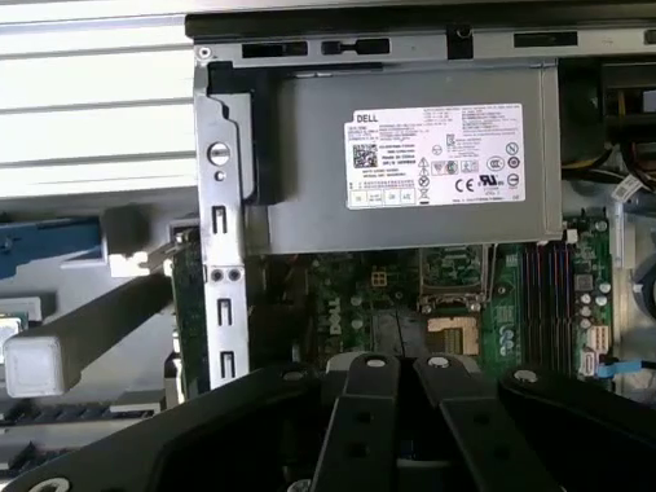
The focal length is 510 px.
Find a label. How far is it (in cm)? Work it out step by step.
Pixel: (447, 154)
Edges: (346, 160), (523, 152)
Size in pixels = √((523 - 346)² + (160 - 152)²) = 177 px
Real size ≈ 7.7 cm
Distance from the camera = focal length · real size / size in pixels = 510 · 7.7 / 177 = 22.2 cm
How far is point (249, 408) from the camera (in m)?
0.10
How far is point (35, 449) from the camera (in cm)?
37.7
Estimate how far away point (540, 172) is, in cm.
22.4
